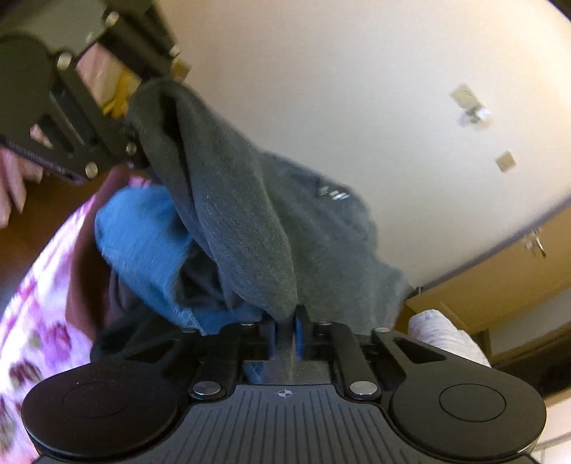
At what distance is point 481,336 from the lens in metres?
2.113

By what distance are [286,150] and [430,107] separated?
673 mm

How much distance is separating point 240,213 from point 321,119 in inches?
42.06

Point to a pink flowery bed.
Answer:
(31, 310)

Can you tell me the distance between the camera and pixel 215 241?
0.351 ft

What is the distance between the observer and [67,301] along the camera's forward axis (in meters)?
0.241

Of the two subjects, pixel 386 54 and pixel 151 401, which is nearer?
pixel 151 401

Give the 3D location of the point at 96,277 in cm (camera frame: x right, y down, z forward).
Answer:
(-23.1, 3.4, 25.5)

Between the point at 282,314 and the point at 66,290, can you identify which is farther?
the point at 66,290

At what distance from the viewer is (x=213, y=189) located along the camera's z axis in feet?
0.345

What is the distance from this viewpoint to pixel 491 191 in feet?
3.276

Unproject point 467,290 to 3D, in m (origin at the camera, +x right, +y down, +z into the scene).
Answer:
(1.082, 0.250, 1.337)

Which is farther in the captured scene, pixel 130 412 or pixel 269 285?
pixel 269 285

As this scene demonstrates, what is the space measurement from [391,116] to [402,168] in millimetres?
253

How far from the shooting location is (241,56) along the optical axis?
2.869ft

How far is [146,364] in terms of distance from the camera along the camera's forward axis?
60mm

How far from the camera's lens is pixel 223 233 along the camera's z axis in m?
0.106

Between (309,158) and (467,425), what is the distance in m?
1.221
